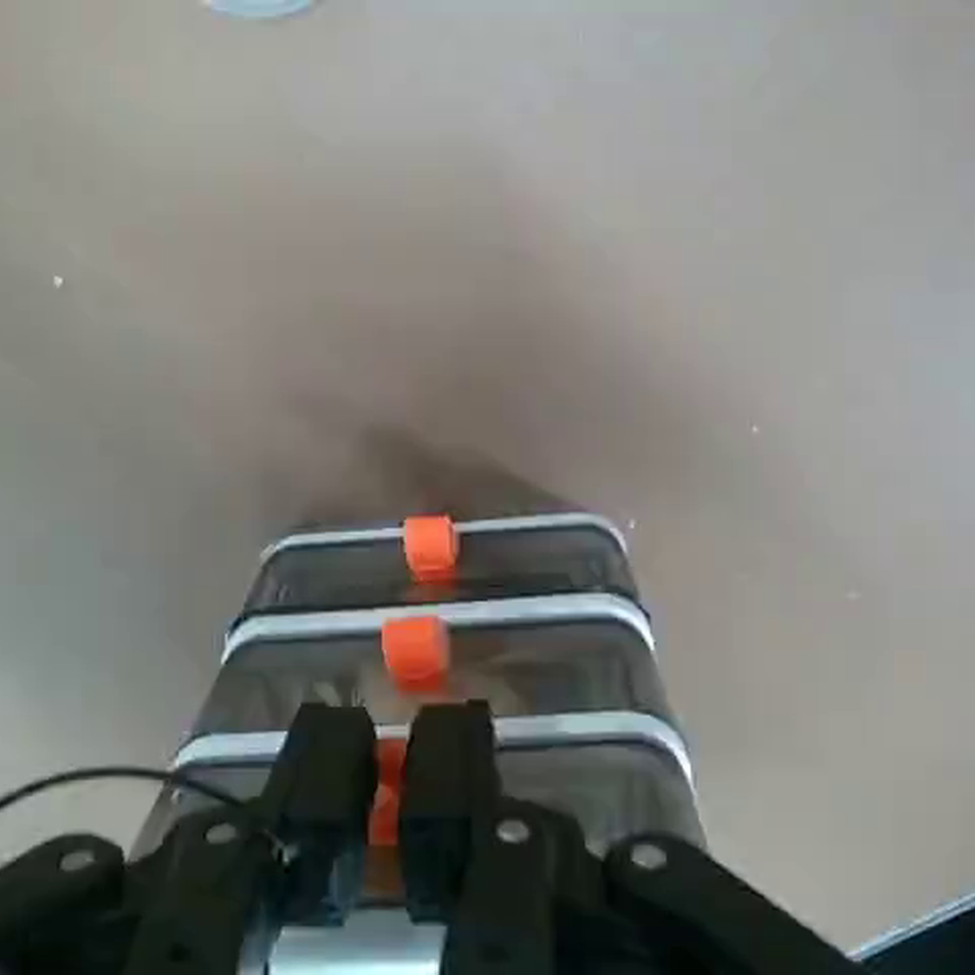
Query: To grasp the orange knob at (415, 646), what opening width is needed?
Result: 0.017 m.
